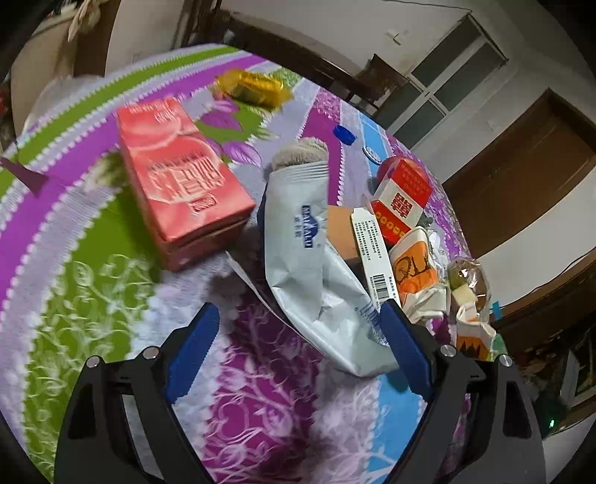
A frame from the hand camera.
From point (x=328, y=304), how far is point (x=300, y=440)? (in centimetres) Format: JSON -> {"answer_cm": 9.1}
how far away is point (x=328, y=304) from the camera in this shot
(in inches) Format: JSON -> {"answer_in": 4.3}
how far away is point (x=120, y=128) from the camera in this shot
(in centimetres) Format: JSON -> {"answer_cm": 10.2}
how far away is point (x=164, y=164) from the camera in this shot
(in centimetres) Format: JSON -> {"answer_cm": 10.7}
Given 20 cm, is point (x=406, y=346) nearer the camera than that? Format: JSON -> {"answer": true}
